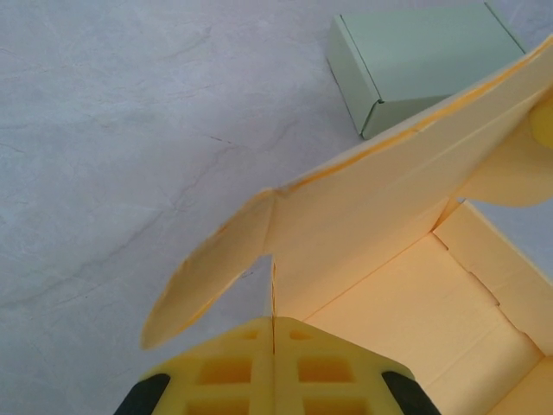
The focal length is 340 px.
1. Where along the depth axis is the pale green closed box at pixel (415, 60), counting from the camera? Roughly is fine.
27 cm
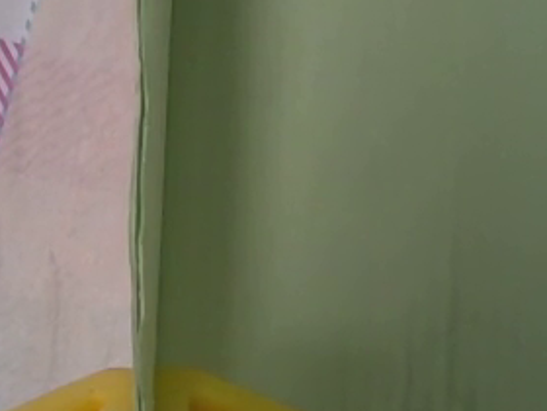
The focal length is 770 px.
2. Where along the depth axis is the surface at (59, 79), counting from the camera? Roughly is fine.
40 cm
